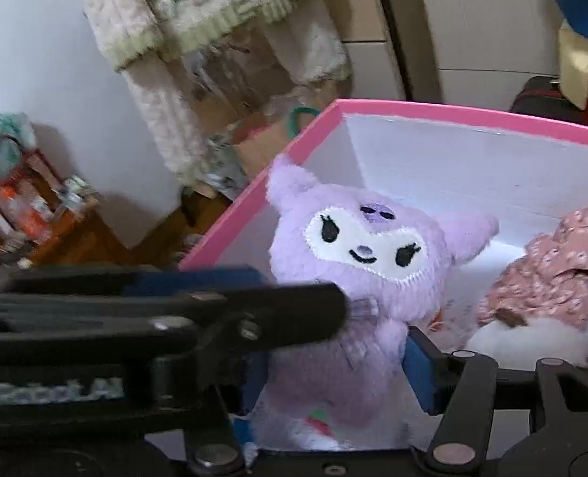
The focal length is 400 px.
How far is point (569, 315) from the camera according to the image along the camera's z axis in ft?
0.533

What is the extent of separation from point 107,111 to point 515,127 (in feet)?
4.490

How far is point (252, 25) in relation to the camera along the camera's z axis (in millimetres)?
836

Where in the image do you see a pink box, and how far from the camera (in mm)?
(491, 117), 199 mm

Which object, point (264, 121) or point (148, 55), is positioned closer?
point (148, 55)

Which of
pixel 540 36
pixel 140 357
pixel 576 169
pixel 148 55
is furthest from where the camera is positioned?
pixel 148 55

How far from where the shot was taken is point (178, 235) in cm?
157.1

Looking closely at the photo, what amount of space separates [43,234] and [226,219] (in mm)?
962

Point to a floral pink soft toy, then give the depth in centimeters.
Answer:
[561, 266], 16.7 centimeters

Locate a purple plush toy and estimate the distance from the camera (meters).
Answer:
[361, 244], 0.144 meters

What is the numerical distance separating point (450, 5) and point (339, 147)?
2.178ft

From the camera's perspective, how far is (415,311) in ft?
0.476

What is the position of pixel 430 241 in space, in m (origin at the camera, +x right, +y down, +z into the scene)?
(0.051, 0.001, 0.145)

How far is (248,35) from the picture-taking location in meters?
1.120

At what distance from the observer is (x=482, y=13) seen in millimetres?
663

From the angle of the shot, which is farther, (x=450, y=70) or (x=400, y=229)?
(x=450, y=70)

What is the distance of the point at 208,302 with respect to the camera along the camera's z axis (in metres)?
0.093

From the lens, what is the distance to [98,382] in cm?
6.4

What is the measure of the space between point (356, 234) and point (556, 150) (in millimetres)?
134

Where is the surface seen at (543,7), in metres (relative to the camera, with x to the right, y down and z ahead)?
(0.466, -0.453, 0.571)
